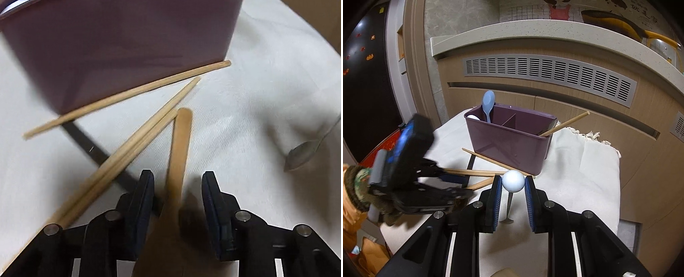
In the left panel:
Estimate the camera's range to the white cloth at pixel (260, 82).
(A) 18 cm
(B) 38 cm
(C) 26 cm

(A) 18 cm

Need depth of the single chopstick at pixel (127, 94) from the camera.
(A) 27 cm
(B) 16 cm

(B) 16 cm

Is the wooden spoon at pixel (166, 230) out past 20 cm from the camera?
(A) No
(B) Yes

(A) No

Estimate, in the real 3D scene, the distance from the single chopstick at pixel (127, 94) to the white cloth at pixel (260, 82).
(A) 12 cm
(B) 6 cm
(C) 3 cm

(A) 12 cm

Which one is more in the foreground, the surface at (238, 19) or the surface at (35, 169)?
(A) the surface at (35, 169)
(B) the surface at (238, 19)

(A) the surface at (35, 169)

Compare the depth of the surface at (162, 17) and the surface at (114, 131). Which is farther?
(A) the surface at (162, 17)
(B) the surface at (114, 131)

(B) the surface at (114, 131)

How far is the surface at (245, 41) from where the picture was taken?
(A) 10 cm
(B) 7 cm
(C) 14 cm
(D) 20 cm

(D) 20 cm

